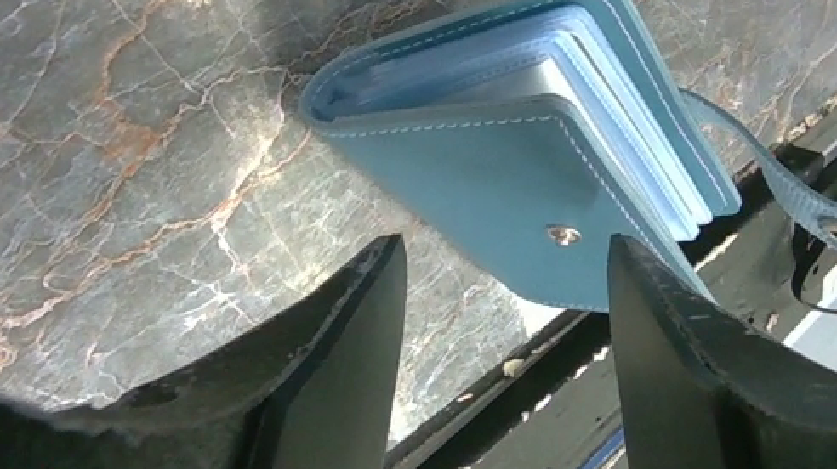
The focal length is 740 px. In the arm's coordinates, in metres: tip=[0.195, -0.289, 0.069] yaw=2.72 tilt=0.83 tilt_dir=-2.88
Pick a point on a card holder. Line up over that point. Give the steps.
Card holder: at (514, 150)
Spot straight below the gripper: (414, 198)
Gap right in the picture ≈ 0.005 m
Gap up in the picture ≈ 0.020 m
Picture right, in the arm's axes = (cos(yaw), sin(yaw)) = (cos(2.72), sin(2.72)) = (-0.912, 0.409)
Picture up, in the arm's axes = (-sin(yaw), cos(yaw)) = (-0.409, -0.912)
Move = gap right * picture right + gap up * picture up = 0.005 * (-0.912, 0.409) + 0.020 * (-0.409, -0.912) = (-0.013, -0.016) m
Goal = tip + move = (0.195, -0.289) + (-0.013, -0.016) = (0.182, -0.305) m
Distance to move = sqrt((-0.013)^2 + (-0.016)^2) = 0.021 m
Lined up already (within 0.02 m)? 0.021 >= 0.02, so no
